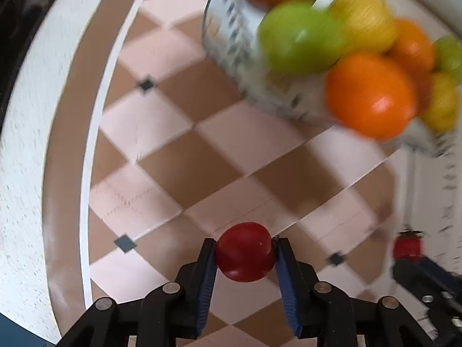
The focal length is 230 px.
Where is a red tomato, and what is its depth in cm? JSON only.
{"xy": [243, 253], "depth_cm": 11.0}
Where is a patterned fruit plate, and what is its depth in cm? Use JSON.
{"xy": [231, 21], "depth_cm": 14.1}
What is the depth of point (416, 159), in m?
0.184
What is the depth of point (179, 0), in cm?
14.7
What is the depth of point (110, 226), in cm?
14.2
